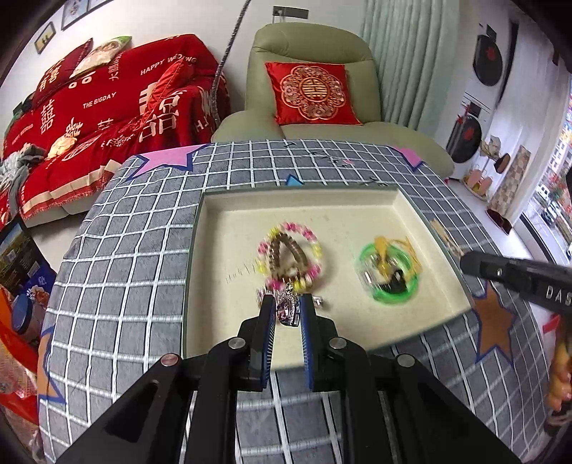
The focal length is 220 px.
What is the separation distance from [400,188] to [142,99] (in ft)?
4.80

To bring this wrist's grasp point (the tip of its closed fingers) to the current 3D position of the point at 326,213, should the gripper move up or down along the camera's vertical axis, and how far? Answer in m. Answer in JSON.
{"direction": "up", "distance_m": 0.077}

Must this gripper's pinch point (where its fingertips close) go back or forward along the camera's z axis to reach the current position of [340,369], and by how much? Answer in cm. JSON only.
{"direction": "back", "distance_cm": 6.1}

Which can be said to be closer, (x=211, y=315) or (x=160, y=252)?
(x=211, y=315)

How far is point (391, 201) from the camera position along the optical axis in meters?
0.32

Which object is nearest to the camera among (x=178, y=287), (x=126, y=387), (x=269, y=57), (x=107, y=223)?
(x=126, y=387)

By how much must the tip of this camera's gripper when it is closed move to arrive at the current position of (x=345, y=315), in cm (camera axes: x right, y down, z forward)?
(5.5, 3.4, 6.9)

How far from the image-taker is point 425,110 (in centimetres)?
81.4

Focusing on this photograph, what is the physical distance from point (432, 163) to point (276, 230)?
817 mm

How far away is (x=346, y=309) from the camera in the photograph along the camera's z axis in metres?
0.20

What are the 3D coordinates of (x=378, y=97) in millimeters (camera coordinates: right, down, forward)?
(539, -876, 1026)

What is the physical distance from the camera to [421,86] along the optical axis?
29.85 inches

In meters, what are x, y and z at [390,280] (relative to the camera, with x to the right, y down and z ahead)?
(0.104, 0.037, 0.204)

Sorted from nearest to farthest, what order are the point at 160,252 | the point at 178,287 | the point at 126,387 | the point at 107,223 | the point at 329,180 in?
the point at 126,387
the point at 178,287
the point at 160,252
the point at 107,223
the point at 329,180

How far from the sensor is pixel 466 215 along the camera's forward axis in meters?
0.34

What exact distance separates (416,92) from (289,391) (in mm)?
1337

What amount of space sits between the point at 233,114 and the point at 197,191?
592 mm

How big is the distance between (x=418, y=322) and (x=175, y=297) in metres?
0.26

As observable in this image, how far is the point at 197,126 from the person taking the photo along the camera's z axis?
0.70 meters

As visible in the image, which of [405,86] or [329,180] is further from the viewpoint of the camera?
[405,86]

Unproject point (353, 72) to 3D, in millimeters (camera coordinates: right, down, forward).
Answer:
(360, -953, 905)

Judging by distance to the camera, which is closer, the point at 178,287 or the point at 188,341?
the point at 188,341

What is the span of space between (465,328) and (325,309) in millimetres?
184

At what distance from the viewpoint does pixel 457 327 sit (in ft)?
0.63

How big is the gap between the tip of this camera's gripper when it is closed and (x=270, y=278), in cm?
7.2

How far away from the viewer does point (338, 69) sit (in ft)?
2.79

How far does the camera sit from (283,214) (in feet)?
0.95
